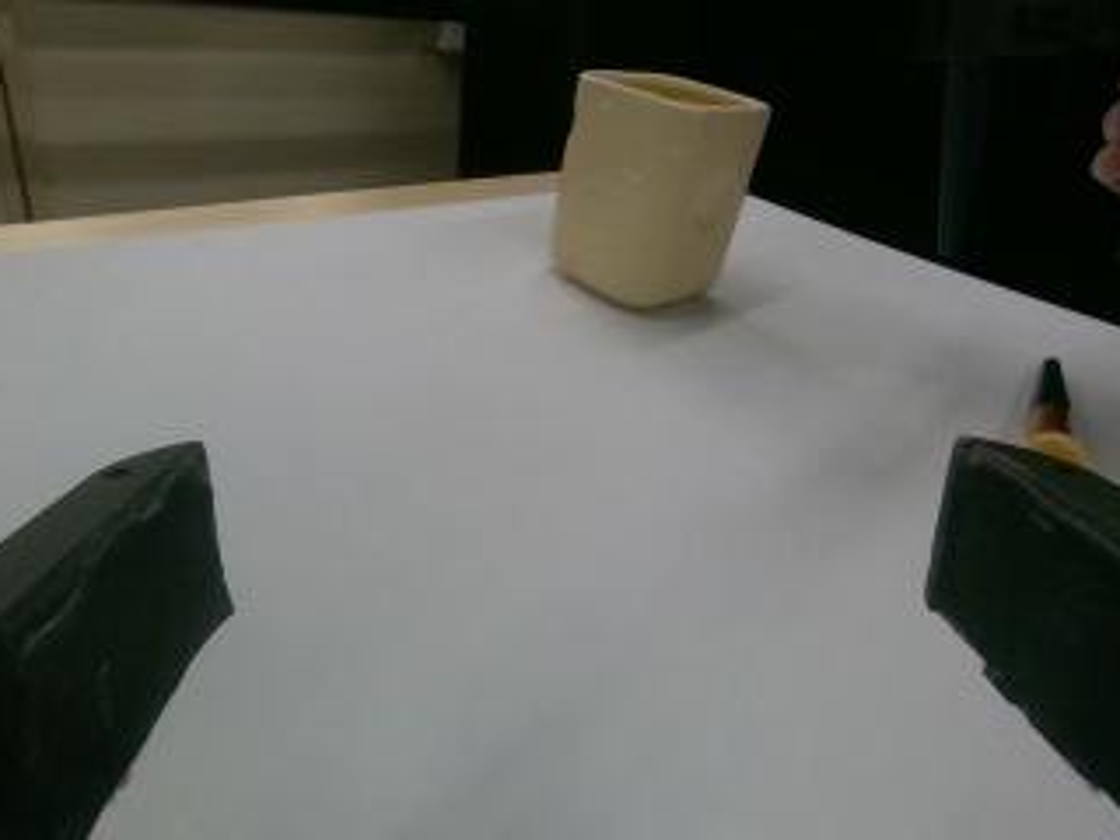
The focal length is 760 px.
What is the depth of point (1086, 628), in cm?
6.9
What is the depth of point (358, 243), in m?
0.44
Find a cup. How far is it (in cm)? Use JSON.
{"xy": [670, 131], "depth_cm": 36.0}
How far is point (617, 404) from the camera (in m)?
0.33
